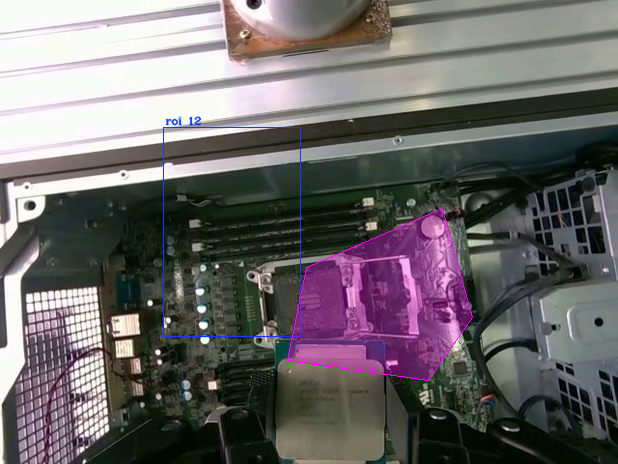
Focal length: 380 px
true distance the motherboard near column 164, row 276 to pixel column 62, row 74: 21.8 centimeters
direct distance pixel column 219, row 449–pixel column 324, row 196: 25.9 centimeters
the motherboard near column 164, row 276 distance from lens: 33.5 centimeters
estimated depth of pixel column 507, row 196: 34.3 centimeters
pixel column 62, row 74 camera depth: 35.9 centimeters
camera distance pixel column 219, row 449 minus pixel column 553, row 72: -25.1 centimeters
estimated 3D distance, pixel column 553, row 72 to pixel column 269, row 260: 30.9 centimeters
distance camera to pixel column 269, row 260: 33.4 centimeters
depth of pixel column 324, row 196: 33.6 centimeters
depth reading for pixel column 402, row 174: 28.4 centimeters
